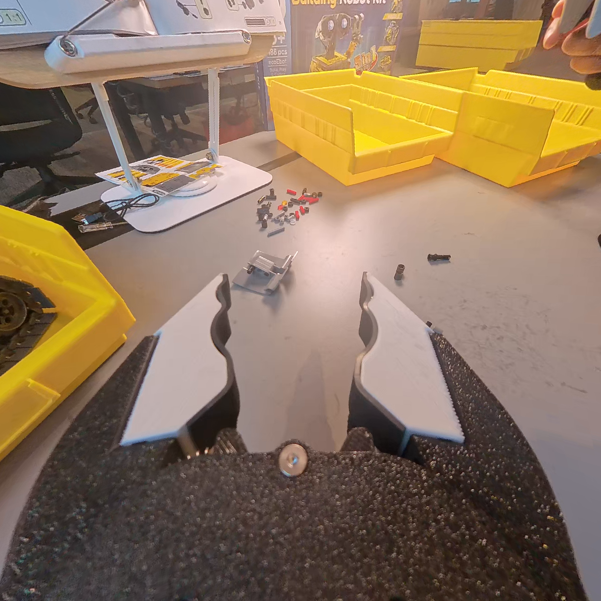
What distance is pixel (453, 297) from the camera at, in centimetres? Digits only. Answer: 24.5
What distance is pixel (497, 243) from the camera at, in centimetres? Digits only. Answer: 30.1
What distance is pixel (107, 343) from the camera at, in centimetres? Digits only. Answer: 17.9
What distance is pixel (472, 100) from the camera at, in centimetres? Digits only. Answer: 37.9
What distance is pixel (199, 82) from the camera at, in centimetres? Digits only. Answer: 143.2
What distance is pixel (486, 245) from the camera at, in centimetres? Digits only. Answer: 29.8
